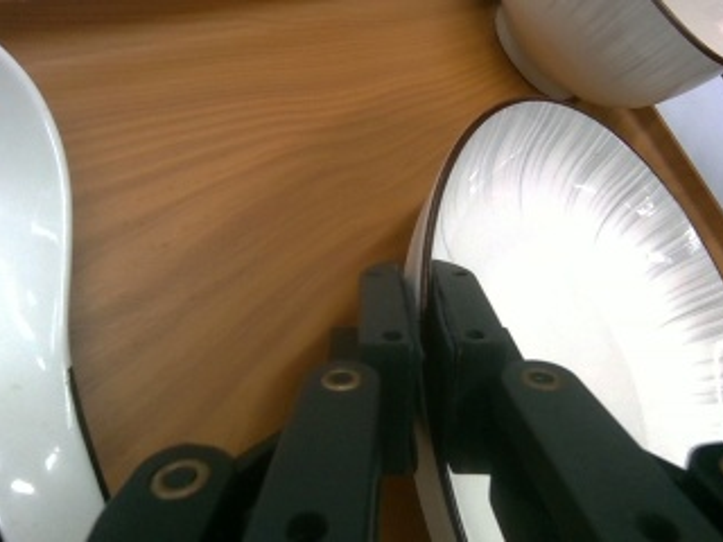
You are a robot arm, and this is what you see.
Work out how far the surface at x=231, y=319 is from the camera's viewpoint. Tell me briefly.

It's 4.5 in away.

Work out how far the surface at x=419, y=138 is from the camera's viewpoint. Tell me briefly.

It's 6.8 in away.

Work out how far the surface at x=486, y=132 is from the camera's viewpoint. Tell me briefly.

It's 5.5 in away.

